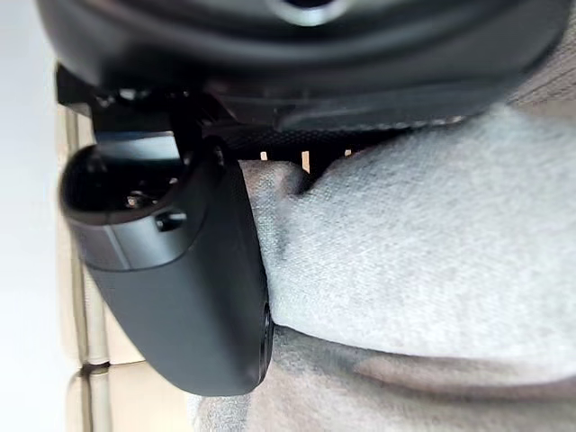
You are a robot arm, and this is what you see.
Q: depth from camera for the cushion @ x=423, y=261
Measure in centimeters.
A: 7.4
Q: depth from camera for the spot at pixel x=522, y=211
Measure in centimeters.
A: 6.7
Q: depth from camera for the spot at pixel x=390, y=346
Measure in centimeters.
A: 8.3
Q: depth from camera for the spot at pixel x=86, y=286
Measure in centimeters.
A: 74.4
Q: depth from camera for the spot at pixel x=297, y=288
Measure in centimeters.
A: 7.5
